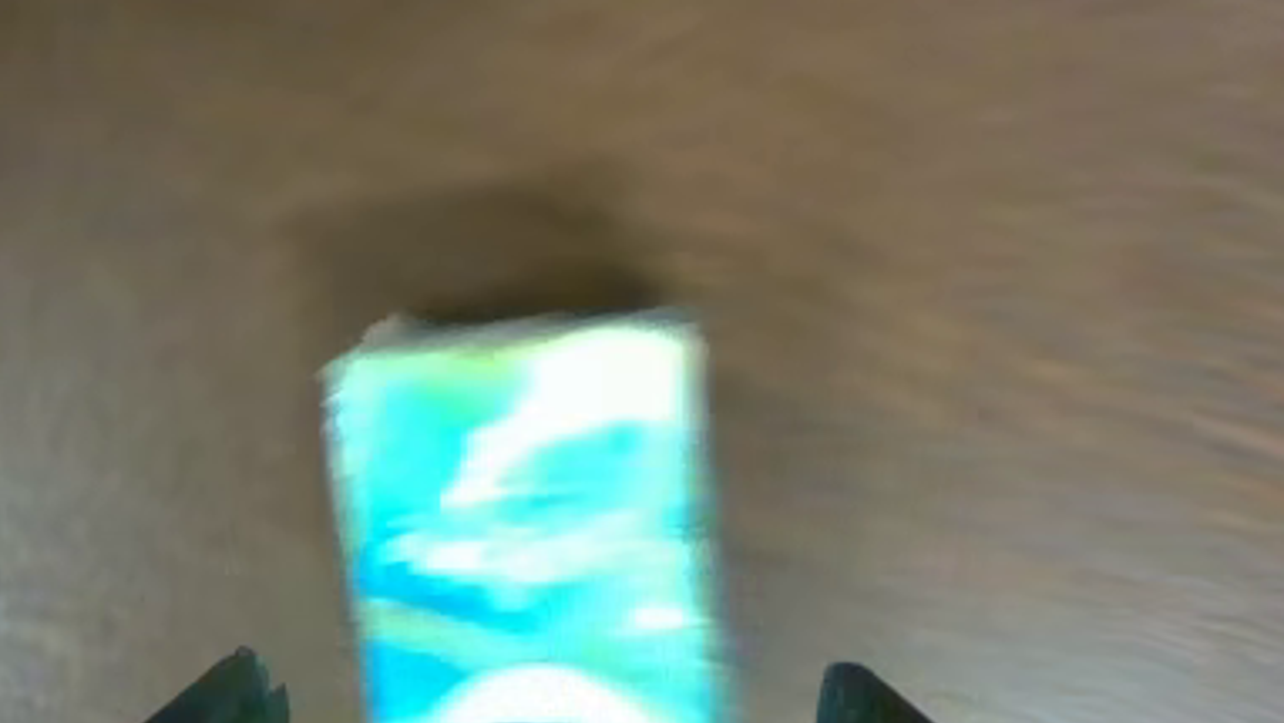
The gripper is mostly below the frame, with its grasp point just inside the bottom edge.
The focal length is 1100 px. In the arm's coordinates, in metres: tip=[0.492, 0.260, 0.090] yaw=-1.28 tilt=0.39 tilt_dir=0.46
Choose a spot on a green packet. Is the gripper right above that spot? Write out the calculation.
Green packet: at (596, 499)
Spot straight below the gripper: (562, 579)
Gap right in the picture ≈ 0.004 m
Gap up in the picture ≈ 0.010 m
Picture right, in the arm's axes = (cos(yaw), sin(yaw)) = (cos(-1.28), sin(-1.28)) = (0.287, -0.958)
Picture up, in the arm's axes = (-sin(yaw), cos(yaw)) = (0.958, 0.287)
Move = gap right · picture right + gap up · picture up = 0.004 · (0.287, -0.958) + 0.010 · (0.958, 0.287) = (0.011, -0.001) m
Target = tip + move = (0.492, 0.260) + (0.011, -0.001) = (0.503, 0.259) m
Length of the move = √(0.011² + (-0.001)²) = 0.011 m
Lined up (within 0.02 m)? 0.011 < 0.02, so yes
